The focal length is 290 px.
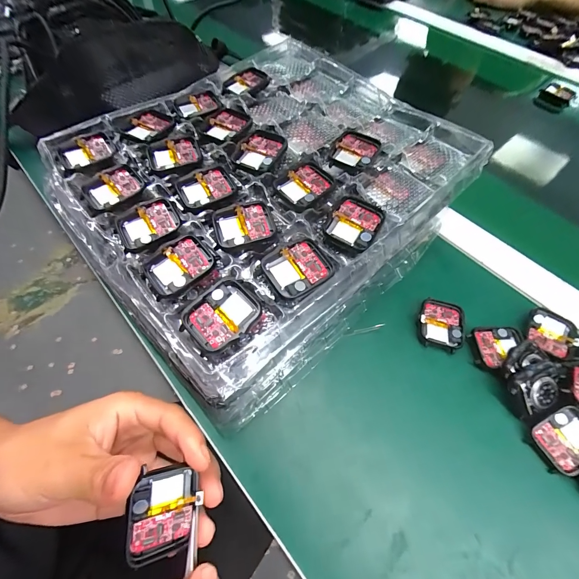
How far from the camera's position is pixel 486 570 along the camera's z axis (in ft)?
0.62

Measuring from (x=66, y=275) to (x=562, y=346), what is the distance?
1.35m

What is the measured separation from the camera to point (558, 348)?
0.25 metres

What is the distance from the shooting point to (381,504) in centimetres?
20.9

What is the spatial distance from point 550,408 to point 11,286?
145.9 cm

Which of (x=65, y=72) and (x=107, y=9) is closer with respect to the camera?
(x=65, y=72)

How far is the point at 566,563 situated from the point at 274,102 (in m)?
0.43

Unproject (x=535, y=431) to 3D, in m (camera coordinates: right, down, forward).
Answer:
(0.186, 0.107, 0.221)

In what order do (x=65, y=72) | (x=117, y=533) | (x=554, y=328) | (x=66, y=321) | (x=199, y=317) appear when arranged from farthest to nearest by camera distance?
1. (x=66, y=321)
2. (x=65, y=72)
3. (x=117, y=533)
4. (x=554, y=328)
5. (x=199, y=317)

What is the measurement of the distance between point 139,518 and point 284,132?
11.84 inches

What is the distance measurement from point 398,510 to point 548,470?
11.5cm

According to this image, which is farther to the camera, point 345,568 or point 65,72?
point 65,72

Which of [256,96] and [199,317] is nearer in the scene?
[199,317]

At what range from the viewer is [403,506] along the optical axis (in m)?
0.21

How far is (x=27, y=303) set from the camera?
103.1 centimetres

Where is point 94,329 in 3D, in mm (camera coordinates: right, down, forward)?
(-653, 133, 983)

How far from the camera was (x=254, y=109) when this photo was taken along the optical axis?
291 mm

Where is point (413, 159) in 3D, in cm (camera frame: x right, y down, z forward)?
(11.2, -11.7, 26.4)

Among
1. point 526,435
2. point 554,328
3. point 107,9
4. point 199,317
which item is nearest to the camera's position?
point 199,317

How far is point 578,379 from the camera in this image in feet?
0.75

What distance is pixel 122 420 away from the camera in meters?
0.19

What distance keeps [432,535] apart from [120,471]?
0.666 ft

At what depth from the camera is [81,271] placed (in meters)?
1.10
